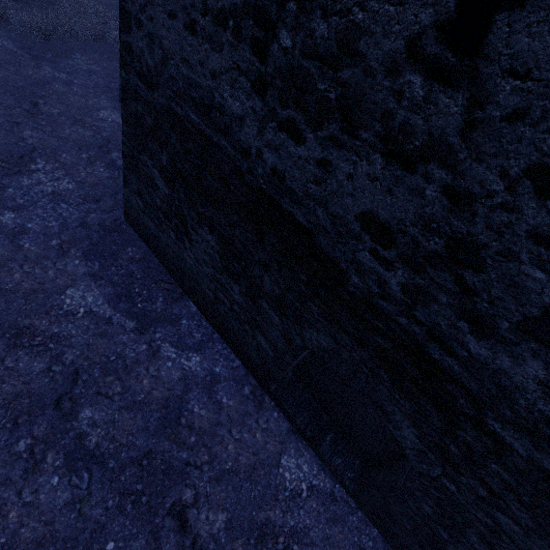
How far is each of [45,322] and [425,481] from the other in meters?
4.21

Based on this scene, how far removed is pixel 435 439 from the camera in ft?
7.66

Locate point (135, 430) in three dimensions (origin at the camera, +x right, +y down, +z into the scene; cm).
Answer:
(-145, 162, 328)

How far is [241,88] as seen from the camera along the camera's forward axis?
2.26 metres

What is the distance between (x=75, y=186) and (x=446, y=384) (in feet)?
18.9

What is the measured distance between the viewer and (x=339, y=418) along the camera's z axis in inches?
147

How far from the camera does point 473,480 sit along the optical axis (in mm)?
2250

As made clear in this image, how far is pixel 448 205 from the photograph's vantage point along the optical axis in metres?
1.61

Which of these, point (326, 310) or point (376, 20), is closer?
point (376, 20)

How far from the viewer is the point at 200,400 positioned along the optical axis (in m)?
3.67

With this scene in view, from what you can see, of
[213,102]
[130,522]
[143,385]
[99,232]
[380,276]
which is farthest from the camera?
[99,232]

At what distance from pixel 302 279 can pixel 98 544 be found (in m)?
2.84

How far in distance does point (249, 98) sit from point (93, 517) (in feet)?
12.3

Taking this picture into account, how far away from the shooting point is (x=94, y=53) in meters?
8.08

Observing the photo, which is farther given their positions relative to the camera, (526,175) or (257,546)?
(257,546)

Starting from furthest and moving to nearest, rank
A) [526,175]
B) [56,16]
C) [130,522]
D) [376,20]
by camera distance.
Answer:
[56,16] > [130,522] > [376,20] > [526,175]

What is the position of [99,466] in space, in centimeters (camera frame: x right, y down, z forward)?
(-168, 182, 301)

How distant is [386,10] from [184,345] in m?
3.77

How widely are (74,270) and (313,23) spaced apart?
4023 mm

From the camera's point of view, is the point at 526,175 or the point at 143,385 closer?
the point at 526,175

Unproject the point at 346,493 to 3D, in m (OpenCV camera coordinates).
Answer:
(0.81, 2.48, 3.58)

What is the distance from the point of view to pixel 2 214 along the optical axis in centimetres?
430

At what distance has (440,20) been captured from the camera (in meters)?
1.32
